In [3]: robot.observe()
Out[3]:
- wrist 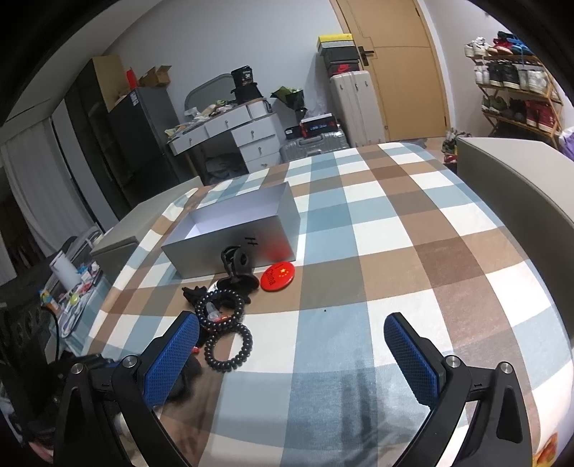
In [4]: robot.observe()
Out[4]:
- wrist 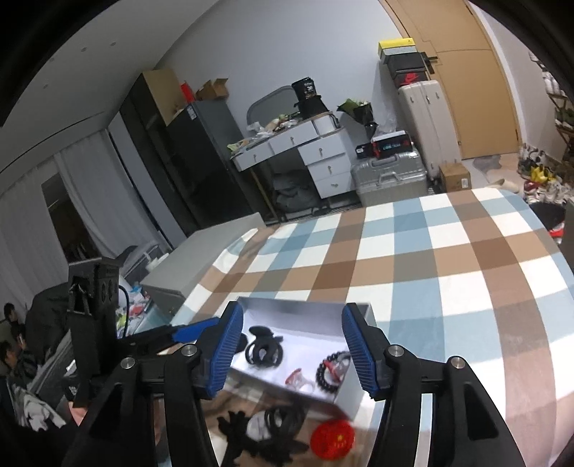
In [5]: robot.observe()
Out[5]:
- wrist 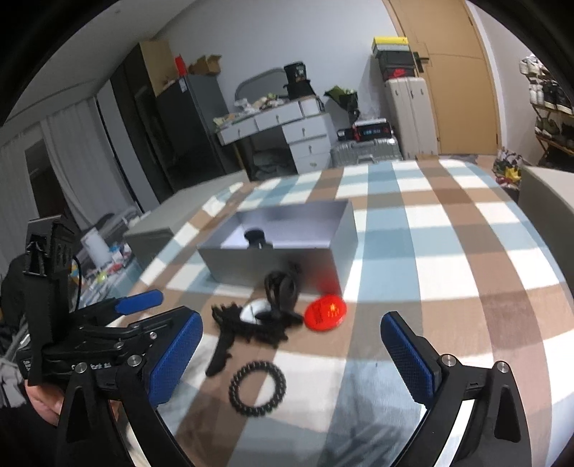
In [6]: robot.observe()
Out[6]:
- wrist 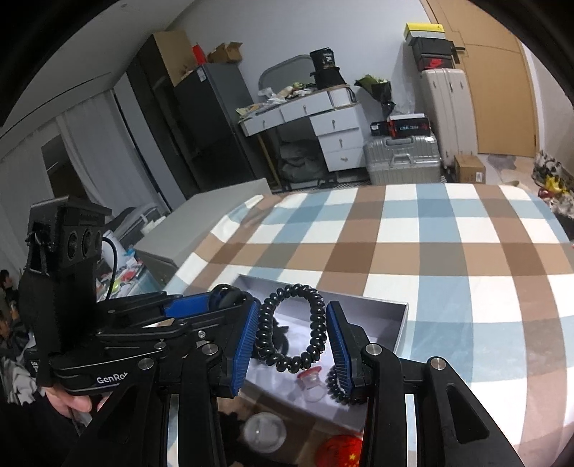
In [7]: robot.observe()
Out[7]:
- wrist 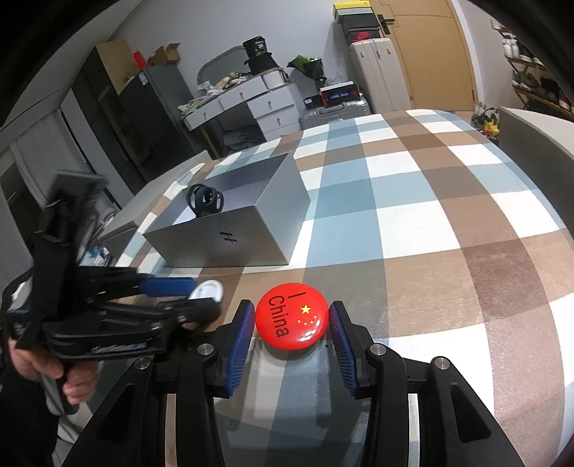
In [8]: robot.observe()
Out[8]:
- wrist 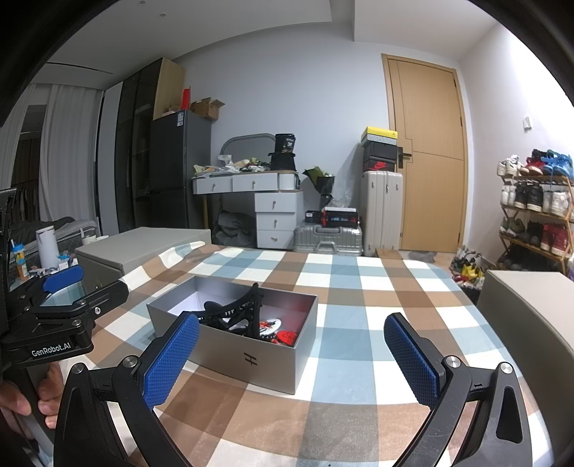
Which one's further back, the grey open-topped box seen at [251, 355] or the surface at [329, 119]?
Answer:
surface at [329, 119]
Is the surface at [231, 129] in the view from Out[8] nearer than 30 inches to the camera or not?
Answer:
No.
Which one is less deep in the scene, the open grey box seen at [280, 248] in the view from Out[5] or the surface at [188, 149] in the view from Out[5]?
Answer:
open grey box seen at [280, 248] in the view from Out[5]
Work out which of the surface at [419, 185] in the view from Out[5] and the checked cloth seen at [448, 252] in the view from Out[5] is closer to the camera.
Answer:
checked cloth seen at [448, 252] in the view from Out[5]
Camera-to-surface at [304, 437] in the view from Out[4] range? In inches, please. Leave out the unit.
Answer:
6.0
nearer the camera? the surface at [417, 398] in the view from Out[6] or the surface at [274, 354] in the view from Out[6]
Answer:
surface at [417, 398] in the view from Out[6]
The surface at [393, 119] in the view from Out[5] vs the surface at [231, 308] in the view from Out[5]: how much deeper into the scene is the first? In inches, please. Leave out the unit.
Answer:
46.0
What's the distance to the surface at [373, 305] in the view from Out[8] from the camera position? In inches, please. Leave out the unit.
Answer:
13.3
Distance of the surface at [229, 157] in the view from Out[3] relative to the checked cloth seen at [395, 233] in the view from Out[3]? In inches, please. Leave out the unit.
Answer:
80.8
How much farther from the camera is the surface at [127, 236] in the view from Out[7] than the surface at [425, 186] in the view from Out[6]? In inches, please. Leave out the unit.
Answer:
4.0
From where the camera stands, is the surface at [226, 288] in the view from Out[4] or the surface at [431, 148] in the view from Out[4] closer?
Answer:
surface at [226, 288] in the view from Out[4]
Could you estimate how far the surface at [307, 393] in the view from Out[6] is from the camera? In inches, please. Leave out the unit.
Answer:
6.7
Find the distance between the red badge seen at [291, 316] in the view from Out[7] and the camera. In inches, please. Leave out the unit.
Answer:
4.7
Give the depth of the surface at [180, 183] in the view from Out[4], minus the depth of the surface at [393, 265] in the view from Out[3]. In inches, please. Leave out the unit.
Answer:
82.1
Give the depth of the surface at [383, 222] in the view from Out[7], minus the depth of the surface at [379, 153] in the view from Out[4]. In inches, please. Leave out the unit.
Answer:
-39.2
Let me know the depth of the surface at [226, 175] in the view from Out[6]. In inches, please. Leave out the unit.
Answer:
82.5
